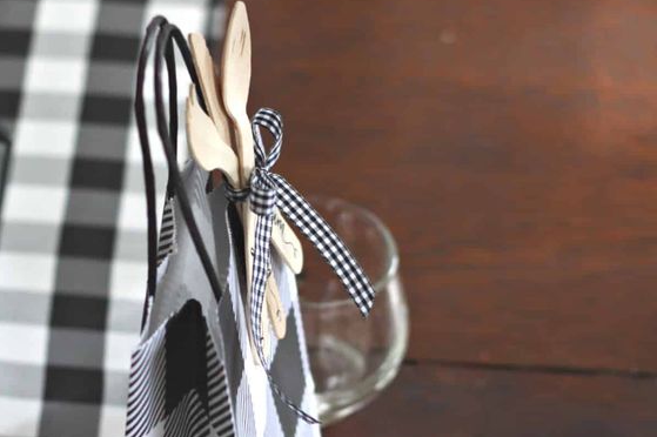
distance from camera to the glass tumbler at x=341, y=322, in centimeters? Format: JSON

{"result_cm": 88.4}

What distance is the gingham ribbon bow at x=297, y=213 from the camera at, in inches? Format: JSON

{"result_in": 29.5}

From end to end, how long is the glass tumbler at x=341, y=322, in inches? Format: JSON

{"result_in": 3.4}

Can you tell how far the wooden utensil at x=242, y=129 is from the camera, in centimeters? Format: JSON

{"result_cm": 71.1}

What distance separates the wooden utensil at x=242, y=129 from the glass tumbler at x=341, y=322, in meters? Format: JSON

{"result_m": 0.190}

